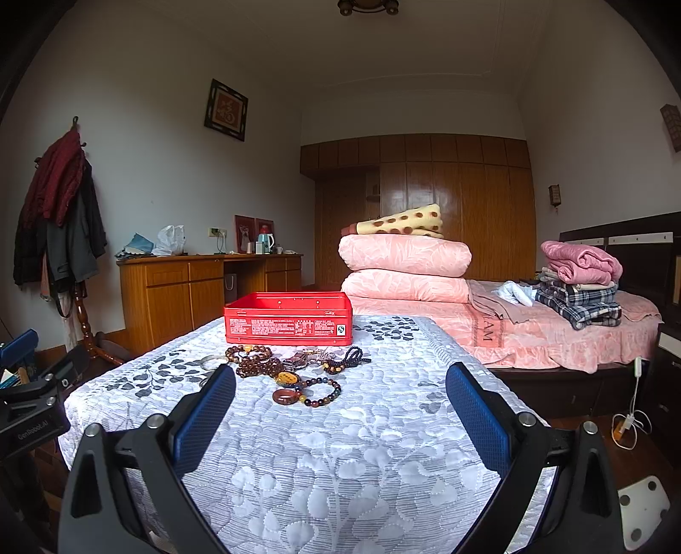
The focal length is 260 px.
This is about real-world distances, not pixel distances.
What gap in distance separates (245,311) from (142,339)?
1597mm

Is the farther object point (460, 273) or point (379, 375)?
point (460, 273)

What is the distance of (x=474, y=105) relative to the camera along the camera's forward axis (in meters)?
2.931

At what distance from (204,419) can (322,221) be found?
4642 mm

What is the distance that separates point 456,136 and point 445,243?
310.7 centimetres

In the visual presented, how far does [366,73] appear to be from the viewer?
2878 millimetres

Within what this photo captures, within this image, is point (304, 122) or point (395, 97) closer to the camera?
point (395, 97)

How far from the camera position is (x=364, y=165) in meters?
3.700

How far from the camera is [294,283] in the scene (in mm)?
3233

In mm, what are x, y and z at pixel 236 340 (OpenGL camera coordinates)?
(-199, -95, -464)

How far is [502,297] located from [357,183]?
11.970ft

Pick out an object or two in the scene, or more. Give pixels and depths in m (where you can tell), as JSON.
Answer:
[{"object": "open red tin", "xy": [289, 318], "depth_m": 0.462}, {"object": "reddish ring", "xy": [286, 396]}, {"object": "quilted tabletop", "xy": [340, 477], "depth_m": 0.163}, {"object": "multicoloured bead bracelet", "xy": [324, 391]}]

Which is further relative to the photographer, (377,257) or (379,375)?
(377,257)

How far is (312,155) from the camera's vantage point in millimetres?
3944

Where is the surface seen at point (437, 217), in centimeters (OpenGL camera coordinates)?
(48.6, 36.3, -121.6)

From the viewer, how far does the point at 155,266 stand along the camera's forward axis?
4.622 ft

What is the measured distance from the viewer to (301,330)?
466 mm

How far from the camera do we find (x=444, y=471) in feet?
0.520
